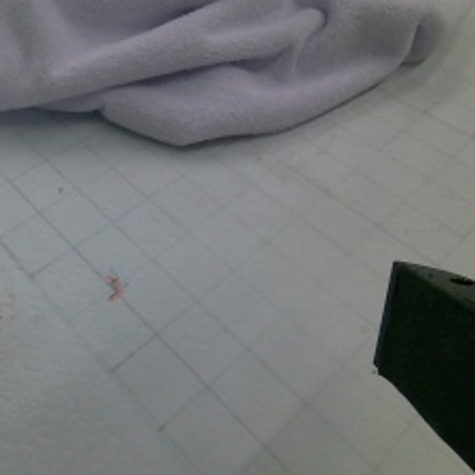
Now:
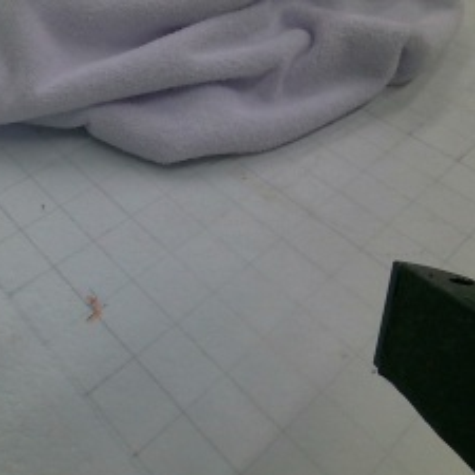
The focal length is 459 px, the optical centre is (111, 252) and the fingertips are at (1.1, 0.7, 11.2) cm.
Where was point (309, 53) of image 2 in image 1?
[323, 33]
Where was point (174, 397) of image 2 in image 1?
[197, 373]
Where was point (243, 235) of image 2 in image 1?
[261, 214]
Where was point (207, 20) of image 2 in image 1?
[221, 1]
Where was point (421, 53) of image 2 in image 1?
[436, 31]
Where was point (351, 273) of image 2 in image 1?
[369, 250]
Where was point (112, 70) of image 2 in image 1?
[128, 52]
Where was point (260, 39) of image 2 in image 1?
[274, 19]
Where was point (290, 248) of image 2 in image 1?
[307, 226]
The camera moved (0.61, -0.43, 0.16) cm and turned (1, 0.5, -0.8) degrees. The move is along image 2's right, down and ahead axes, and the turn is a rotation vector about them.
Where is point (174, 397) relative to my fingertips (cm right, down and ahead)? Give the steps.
Same point in image 1: (197, 373)
Lens distortion: small
Corrected for the turn = (197, 373) rotated by (-1, -0.5, 0.8) degrees = (192, 383)
Parallax in x = 192 - 174 = 18 px
Pixels from centre = 192 - 111 = 81 px
Depth = (focal length · move right - pixels from centre · move ahead) / parallax = (459 · 0.61 - 81 · 0.16) / 18 = (279.99 - 12.96) / 18 = 267.03 / 18 = 14.8 cm
Right of the camera = (x - centre x) · depth / focal length = (174 - 111) · 14.8 / 459 = 2.0 cm
Down from the camera = (y - centre y) · depth / focal length = (397 - 252) · 14.8 / 459 = 4.7 cm
Offset = (right, down, depth) - fingertips = (2.0, 4.7, 14.8) - (1.1, 0.7, 11.2) = (0.9, 4.0, 3.6) cm
Between the fingers? no
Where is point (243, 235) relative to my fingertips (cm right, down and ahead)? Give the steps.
Same point in image 1: (261, 214)
Lens distortion: small
Corrected for the turn = (261, 214) rotated by (-1, -0.5, 0.8) degrees = (257, 224)
Parallax in x = 257 - 243 = 14 px
Pixels from centre = 257 - 111 = 146 px
Depth = (focal length · move right - pixels from centre · move ahead) / parallax = (459 · 0.61 - 146 · 0.16) / 14 = (279.99 - 23.36) / 14 = 256.63 / 14 = 18.3 cm
Right of the camera = (x - centre x) · depth / focal length = (243 - 111) · 18.3 / 459 = 5.3 cm
Down from the camera = (y - centre y) · depth / focal length = (235 - 252) · 18.3 / 459 = -0.7 cm
Offset = (right, down, depth) - fingertips = (5.3, -0.7, 18.3) - (1.1, 0.7, 11.2) = (4.2, -1.4, 7.1) cm
Between the fingers? no
